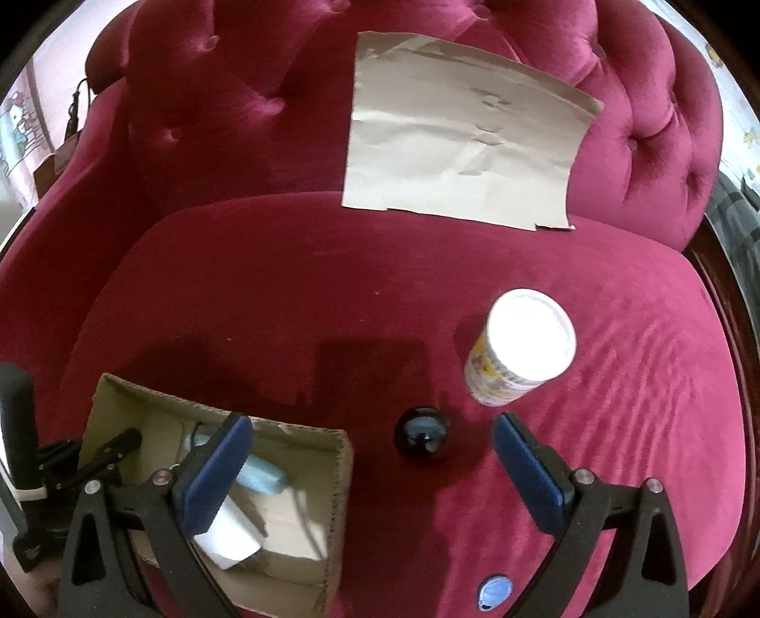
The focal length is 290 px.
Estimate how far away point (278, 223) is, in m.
0.333
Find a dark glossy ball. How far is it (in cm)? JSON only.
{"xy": [422, 439], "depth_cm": 17.2}
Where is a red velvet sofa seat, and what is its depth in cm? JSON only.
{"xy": [285, 285], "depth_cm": 28.0}
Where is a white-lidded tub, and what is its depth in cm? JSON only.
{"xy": [520, 354], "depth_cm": 15.6}
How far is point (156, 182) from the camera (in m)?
0.354
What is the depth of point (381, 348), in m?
0.243
